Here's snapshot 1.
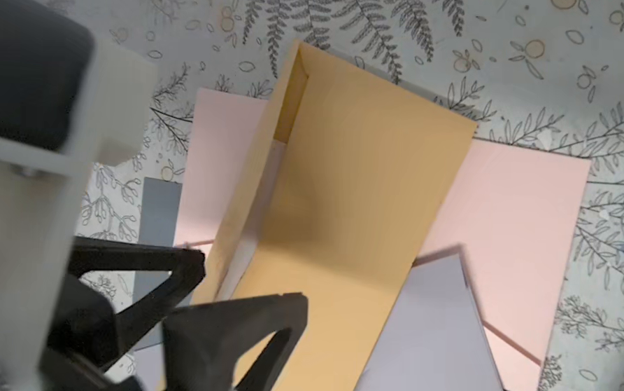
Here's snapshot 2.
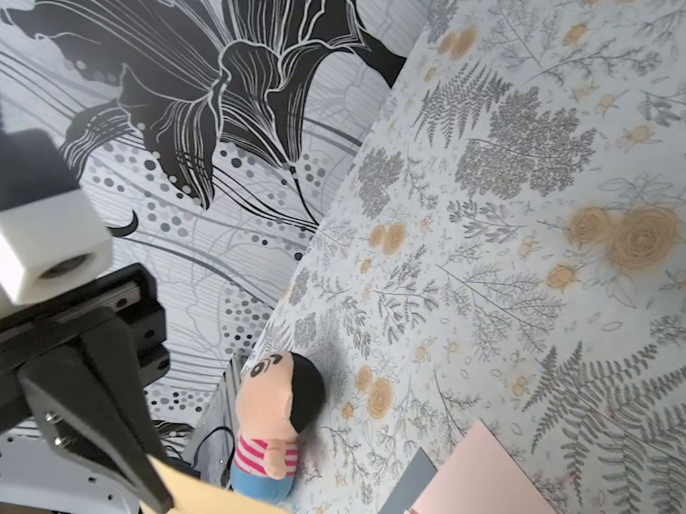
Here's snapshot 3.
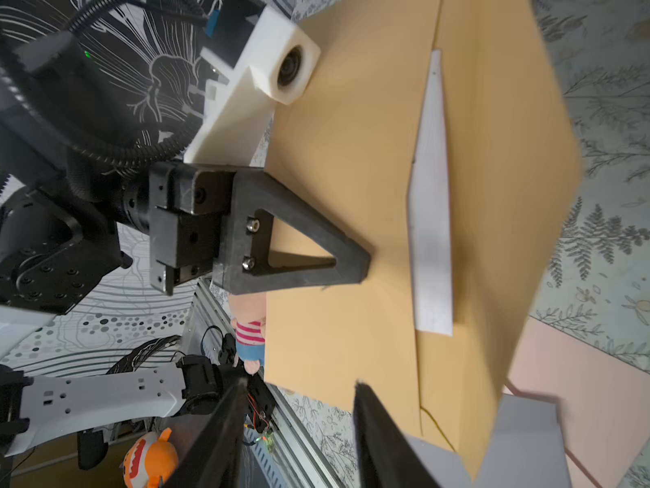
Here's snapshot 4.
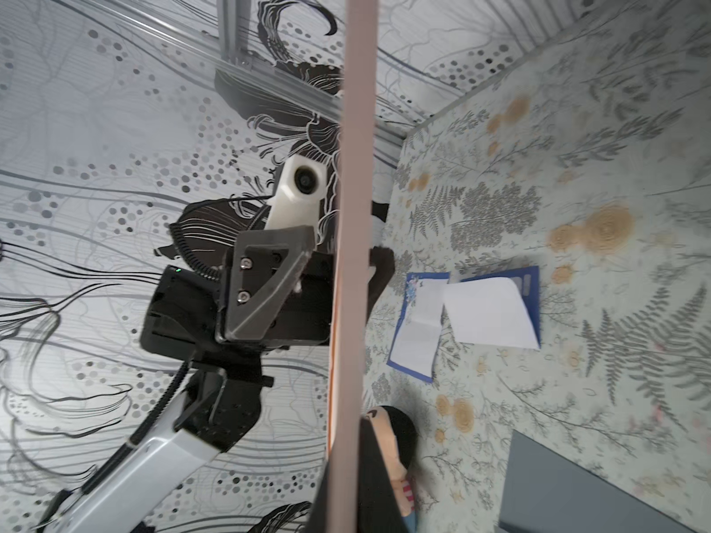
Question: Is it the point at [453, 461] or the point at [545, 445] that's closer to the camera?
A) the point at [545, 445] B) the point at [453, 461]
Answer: A

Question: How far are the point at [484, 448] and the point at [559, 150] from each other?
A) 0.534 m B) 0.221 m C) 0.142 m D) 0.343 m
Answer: D

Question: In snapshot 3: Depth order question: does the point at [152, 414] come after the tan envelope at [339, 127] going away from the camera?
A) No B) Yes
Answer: B

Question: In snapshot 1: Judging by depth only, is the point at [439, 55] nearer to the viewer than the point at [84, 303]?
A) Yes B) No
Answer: B

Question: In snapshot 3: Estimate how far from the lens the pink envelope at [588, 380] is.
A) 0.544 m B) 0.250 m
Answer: B

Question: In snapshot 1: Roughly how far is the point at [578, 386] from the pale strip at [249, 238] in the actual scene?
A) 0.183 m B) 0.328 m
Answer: A

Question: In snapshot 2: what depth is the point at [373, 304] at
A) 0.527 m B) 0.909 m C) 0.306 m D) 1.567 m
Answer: A

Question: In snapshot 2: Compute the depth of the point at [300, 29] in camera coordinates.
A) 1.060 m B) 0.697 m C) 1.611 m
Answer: B

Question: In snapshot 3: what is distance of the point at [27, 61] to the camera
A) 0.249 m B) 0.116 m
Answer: B

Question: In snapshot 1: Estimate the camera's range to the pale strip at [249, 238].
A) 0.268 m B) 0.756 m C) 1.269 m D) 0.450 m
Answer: A

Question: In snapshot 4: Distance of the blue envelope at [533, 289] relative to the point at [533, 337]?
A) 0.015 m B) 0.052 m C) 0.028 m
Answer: B

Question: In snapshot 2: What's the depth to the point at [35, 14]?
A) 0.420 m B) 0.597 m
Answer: B

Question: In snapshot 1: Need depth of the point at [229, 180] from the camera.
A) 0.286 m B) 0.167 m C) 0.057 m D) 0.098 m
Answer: A

